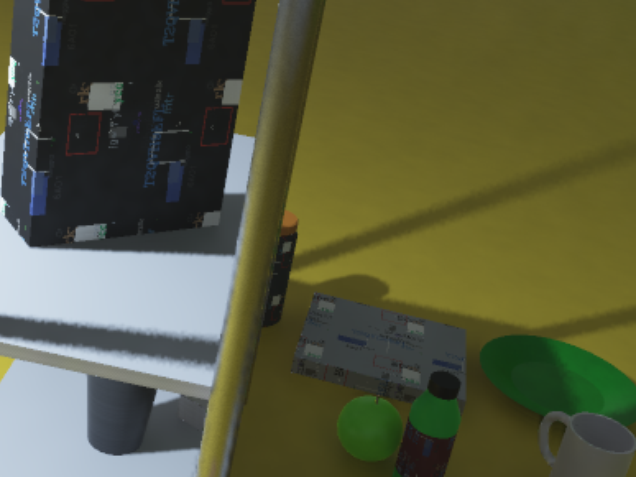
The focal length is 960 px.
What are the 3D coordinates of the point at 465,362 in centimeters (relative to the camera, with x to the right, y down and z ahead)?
(18.0, 15.2, 121.5)

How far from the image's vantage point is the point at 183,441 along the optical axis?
0.981 m

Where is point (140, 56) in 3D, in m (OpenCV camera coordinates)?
(-0.120, -0.123, 0.641)

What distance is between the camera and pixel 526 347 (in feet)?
4.276

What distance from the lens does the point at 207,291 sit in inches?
25.67

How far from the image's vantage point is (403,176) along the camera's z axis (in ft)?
6.043

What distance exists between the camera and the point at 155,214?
2.326 feet

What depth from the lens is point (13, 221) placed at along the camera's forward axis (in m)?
0.675

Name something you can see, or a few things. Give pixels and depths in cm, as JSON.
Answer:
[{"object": "box", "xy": [124, 78], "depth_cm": 64.1}, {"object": "plate", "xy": [559, 379], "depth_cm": 126.3}]

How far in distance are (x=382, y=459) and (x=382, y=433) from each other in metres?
0.037

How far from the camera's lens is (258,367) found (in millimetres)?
1150

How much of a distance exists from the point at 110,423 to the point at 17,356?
0.382 meters

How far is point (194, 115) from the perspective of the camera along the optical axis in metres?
0.690
